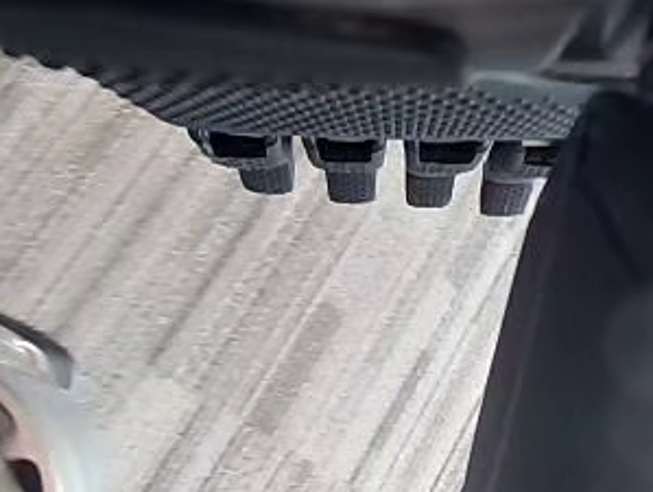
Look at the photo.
[INFO] the surface at 298,377 range from camera: 25.7 inches.
[INFO] closer: the surface at 29,307 or the surface at 459,307: The surface at 29,307.
[INFO] the surface at 378,270 camera depth: 27.1 inches.
[INFO] the surface at 156,407 distance from lens: 23.8 inches.
